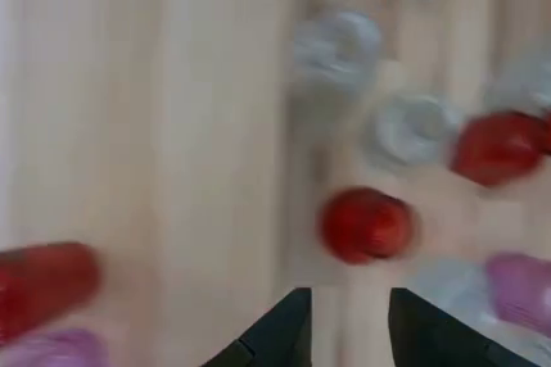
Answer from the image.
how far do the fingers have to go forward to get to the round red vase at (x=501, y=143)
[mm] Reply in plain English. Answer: Only counting the approach direction, the round red vase at (x=501, y=143) is forward of the fingertip plane by 235 mm.
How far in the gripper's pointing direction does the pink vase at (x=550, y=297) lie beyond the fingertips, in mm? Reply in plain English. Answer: In the pointing direction, the distance still to close between the jaws and the pink vase at (x=550, y=297) is 181 mm.
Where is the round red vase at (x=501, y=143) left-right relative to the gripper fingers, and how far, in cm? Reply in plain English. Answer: The side-to-side move that centers the gripper on the round red vase at (x=501, y=143) is 13.4 cm right.
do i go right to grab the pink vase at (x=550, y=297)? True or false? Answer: true
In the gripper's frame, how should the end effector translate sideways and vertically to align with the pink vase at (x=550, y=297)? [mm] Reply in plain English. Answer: The alignment correction needed for the pink vase at (x=550, y=297) in the gripper's frame is 165 mm right and 96 mm down.
